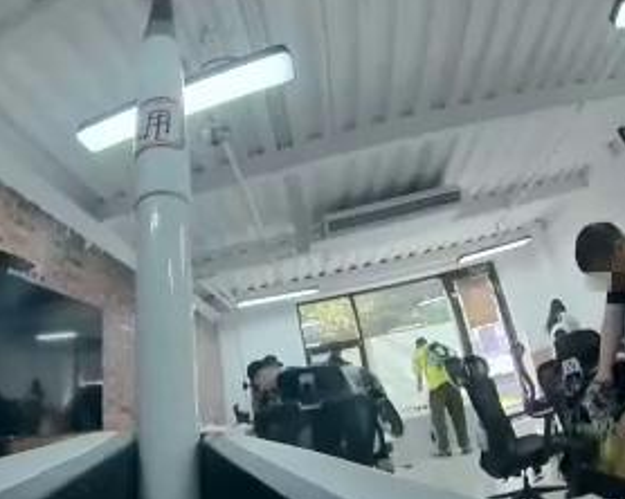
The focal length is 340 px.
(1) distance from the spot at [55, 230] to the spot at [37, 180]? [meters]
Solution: 0.45m.
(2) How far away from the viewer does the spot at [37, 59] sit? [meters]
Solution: 1.52m.
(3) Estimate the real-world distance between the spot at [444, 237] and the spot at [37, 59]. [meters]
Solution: 6.34m.
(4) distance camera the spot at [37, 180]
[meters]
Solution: 2.04m.
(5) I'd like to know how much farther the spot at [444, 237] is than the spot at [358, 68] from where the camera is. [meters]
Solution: 3.74m.
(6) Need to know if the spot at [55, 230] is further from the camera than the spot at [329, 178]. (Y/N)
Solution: N.
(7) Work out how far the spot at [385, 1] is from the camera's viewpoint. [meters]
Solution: 2.10m.
